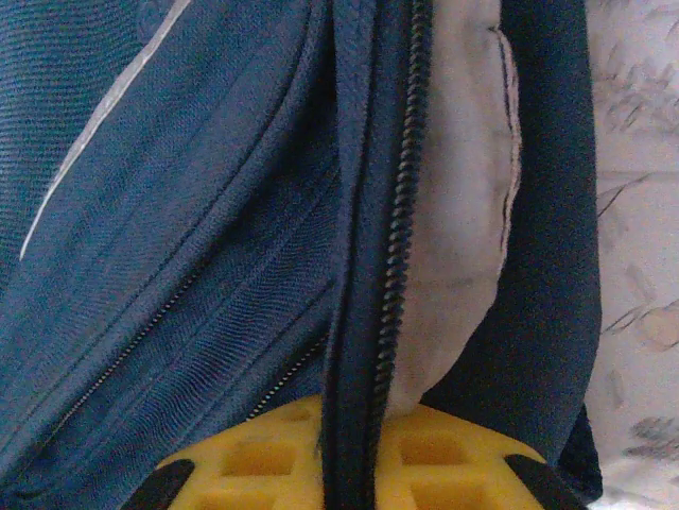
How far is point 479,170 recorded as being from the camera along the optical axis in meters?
0.069

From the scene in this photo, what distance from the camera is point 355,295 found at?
0.061 m

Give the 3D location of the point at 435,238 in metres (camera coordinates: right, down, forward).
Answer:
(0.016, -0.003, 0.070)

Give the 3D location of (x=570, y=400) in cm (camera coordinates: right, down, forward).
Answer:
(5.3, 3.4, 9.6)

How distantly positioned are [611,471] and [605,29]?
119mm

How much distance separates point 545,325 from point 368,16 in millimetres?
77

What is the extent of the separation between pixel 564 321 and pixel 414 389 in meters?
0.046

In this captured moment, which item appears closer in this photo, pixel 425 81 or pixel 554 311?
pixel 425 81

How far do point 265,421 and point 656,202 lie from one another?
108 mm

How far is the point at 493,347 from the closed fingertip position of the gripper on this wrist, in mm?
37

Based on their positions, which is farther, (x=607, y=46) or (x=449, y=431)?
(x=607, y=46)

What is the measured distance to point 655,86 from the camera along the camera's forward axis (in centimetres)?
10.9

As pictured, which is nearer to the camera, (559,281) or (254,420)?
(254,420)

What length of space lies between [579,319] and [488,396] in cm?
2.9

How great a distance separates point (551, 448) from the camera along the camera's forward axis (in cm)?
9.4

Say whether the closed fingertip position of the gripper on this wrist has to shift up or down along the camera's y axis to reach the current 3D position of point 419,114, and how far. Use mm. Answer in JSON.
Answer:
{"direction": "up", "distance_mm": 56}

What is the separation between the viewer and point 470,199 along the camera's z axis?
7.0 cm

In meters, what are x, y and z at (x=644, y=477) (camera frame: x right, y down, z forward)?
(0.072, 0.053, 0.098)

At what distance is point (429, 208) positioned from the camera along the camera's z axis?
69 millimetres

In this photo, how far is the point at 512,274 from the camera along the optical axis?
0.321ft

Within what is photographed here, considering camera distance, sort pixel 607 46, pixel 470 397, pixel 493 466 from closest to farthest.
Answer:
pixel 493 466
pixel 470 397
pixel 607 46

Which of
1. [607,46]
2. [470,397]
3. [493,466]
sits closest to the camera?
[493,466]

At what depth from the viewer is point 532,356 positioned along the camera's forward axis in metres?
0.095

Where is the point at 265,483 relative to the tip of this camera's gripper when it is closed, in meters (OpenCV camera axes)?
(-0.012, -0.003, -0.035)

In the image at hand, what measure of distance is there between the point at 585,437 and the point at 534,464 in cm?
5.5

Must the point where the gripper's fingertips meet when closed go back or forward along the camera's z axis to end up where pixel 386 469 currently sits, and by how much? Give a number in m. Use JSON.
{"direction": "back", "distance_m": 0.032}

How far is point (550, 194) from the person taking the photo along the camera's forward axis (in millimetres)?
101
